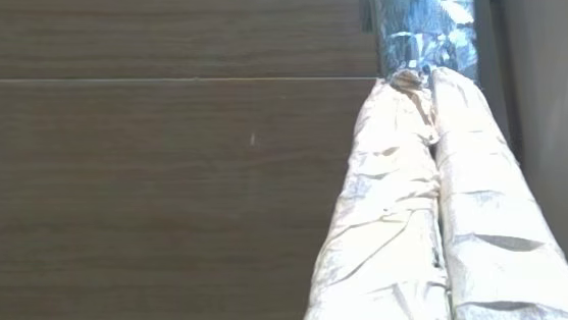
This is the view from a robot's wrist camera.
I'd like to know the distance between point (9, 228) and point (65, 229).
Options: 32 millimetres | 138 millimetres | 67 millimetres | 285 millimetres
32 millimetres
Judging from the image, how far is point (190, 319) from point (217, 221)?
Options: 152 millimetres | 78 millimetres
78 millimetres
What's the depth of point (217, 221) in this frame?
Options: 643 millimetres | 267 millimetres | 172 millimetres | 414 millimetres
414 millimetres
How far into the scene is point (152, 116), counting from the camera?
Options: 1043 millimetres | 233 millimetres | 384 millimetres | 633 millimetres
384 millimetres
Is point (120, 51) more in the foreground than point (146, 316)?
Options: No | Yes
Yes
